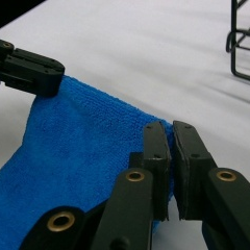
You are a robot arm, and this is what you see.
**Question:** From where this photo was taken, how far away is the cloth near x=78, y=151?
**Answer:** ~7.3in

**Question:** Let me know the depth of the spot at pixel x=61, y=138.
**Answer:** ~7.6in

**Question:** Ranking the spot at pixel x=119, y=138 and the spot at pixel x=12, y=199 by distance from the camera, which comes out farther?
**Answer:** the spot at pixel x=12, y=199

**Question:** Can you estimate how far the spot at pixel x=119, y=138 is from the cloth near x=78, y=151?
**Answer:** ~1.6in

**Question:** Which sits in front relative to the camera, the spot at pixel x=68, y=105 or the spot at pixel x=70, y=59?
**Answer:** the spot at pixel x=68, y=105

**Question:** What's the depth to the spot at pixel x=97, y=70?
**Answer:** ~11.5in

**Question:** How far off is the spot at pixel x=176, y=22 from whoever took this picture?
**Answer:** ~12.0in

**Question:** How far is the spot at pixel x=61, y=138 from the spot at pixel x=97, y=70?
**Answer:** ~5.1in

